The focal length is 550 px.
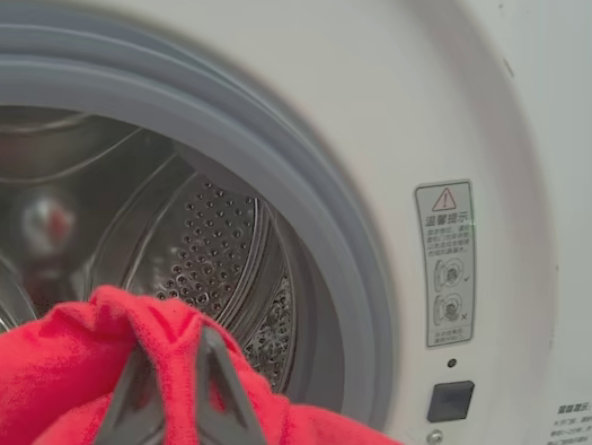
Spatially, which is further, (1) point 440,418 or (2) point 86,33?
(1) point 440,418

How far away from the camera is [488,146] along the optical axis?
8.98 inches

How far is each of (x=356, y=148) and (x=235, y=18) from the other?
64 millimetres

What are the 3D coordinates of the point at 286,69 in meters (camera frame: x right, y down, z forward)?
(-0.004, -0.050, 0.193)

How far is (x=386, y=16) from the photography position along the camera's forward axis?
191 millimetres

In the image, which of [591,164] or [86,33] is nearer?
[86,33]

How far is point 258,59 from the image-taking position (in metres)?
0.189

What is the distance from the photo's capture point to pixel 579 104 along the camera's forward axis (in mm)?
227

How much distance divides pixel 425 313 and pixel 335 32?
0.120m

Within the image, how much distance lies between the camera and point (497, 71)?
0.214 metres

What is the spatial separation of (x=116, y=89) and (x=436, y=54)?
10.6 cm

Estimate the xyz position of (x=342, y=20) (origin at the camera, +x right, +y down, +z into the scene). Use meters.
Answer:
(0.014, -0.064, 0.192)

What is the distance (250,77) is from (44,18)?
0.069 metres

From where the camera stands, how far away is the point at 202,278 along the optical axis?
1.750 feet

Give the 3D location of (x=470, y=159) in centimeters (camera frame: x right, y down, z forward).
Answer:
(6.3, -2.2, 22.8)

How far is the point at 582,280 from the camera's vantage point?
25.7 centimetres

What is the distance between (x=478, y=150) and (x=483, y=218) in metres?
0.029

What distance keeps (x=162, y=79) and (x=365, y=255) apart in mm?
100

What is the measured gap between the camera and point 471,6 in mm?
199

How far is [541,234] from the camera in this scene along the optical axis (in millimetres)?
247
